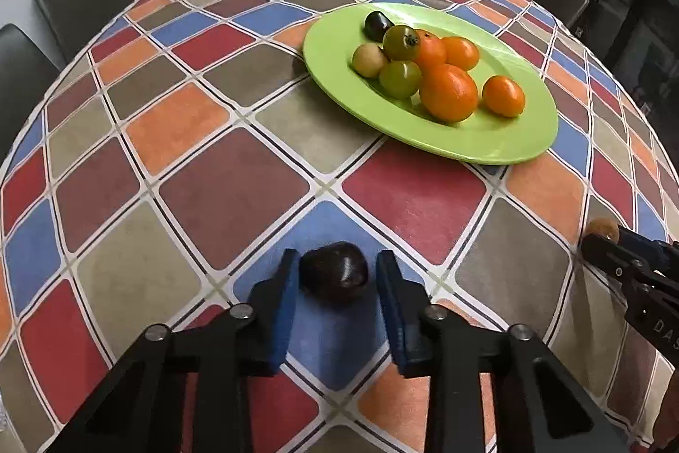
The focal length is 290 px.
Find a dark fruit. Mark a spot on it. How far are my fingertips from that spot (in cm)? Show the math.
Where the fingertips would meet: pixel (337, 260), depth ~ 13.1 cm
Dark fruit: pixel (335, 273), depth ~ 10.9 cm
Forward = object depth - fingertip depth = 10.9 - 13.1 = -2.2 cm
Right of the fingertips ~ -0.1 cm
Down from the fingertips ~ 0.0 cm
Straight-line distance = sqrt(forward**2 + right**2 + down**2) = sqrt((-2.2)**2 + (-0.1)**2 + 0.0**2) = 2.2 cm
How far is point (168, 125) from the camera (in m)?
0.173
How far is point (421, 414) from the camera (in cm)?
9.3
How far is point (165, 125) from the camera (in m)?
0.173
